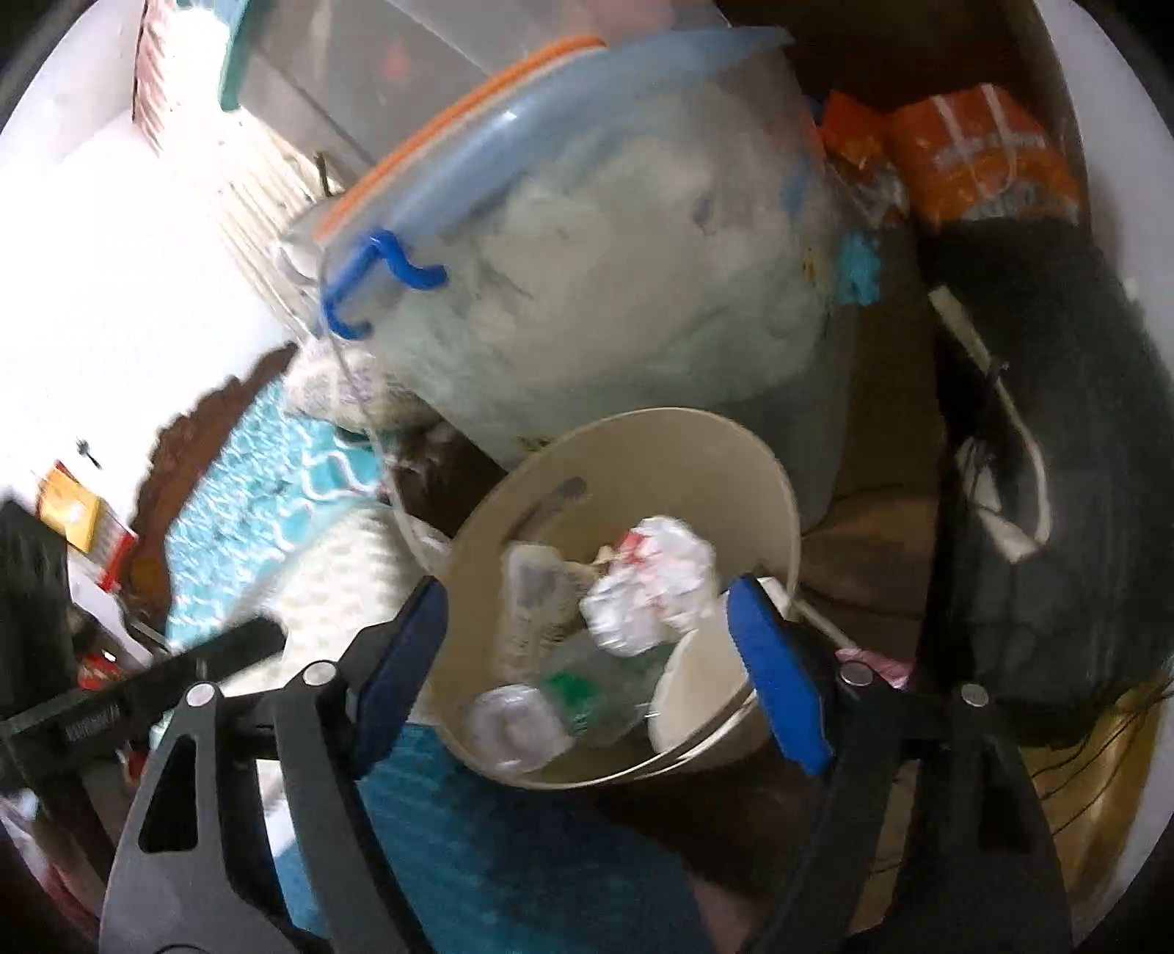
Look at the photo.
Operator: Quick check: is the white snack bag @ (x=654, y=594) more than 13 cm wide?
(A) Yes
(B) No
Robot: B
Operator: What camera-frame translation would place the white snack bag @ (x=654, y=594) exactly where the beige bin @ (x=698, y=468) is (left/right, up/down, forward/back)?
(A) 4 cm left; 5 cm up; 7 cm forward
(B) 4 cm right; 5 cm down; 7 cm forward
(C) 4 cm right; 5 cm up; 7 cm forward
(D) 4 cm left; 5 cm down; 7 cm forward
Robot: C
